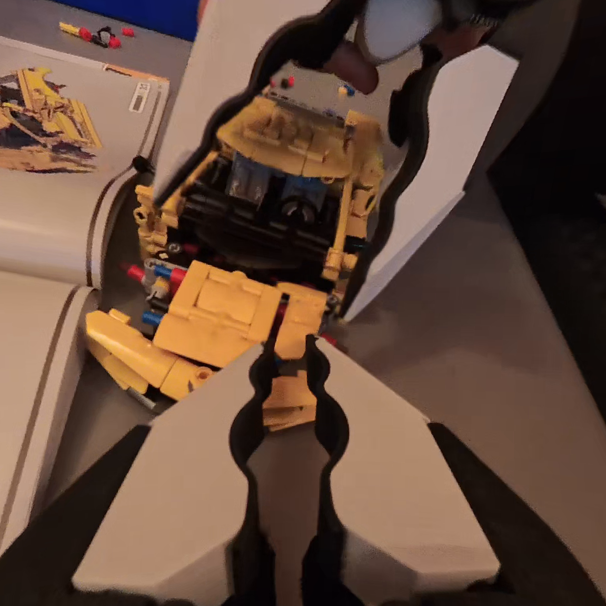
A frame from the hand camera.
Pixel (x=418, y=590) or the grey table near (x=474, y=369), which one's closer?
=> Pixel (x=418, y=590).
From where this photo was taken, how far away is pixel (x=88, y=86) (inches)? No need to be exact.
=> 14 in.
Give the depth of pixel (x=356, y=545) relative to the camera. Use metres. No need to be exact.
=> 0.06 m.
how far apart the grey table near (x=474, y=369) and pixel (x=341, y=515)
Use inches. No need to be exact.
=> 8 in.
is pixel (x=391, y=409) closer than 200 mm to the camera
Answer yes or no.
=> Yes.
